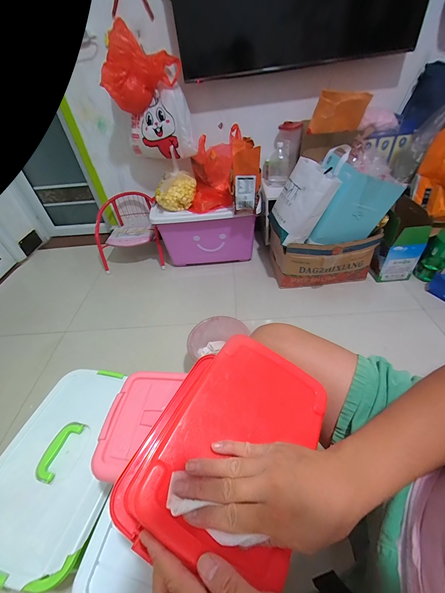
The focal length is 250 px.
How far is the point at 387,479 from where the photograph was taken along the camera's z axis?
0.226 metres

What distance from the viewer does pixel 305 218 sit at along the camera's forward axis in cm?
103.4

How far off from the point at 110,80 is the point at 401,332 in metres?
1.594

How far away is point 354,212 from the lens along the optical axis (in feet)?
3.406

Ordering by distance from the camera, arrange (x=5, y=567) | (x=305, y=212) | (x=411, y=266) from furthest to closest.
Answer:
(x=411, y=266), (x=305, y=212), (x=5, y=567)

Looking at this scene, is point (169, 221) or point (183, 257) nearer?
point (169, 221)

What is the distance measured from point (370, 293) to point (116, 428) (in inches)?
48.07

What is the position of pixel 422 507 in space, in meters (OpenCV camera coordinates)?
(0.213, 0.225, 0.270)

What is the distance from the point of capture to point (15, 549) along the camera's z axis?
18.58 inches

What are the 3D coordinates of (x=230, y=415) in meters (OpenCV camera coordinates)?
(0.009, 0.136, 0.288)

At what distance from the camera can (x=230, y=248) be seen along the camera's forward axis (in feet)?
4.738

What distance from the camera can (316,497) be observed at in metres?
0.215

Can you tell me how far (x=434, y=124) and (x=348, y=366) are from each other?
1.421 metres

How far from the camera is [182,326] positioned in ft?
3.793

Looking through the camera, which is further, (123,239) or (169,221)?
(123,239)

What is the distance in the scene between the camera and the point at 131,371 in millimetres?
1048

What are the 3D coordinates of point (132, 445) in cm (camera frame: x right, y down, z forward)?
(-15.4, 25.6, 43.3)

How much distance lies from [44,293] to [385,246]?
2.256m

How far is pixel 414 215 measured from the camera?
3.776ft

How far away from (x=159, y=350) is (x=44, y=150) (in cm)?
163.4

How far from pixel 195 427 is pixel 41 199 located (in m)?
2.341

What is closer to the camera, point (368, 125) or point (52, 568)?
point (52, 568)

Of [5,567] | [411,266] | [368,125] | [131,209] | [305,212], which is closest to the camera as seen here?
[5,567]
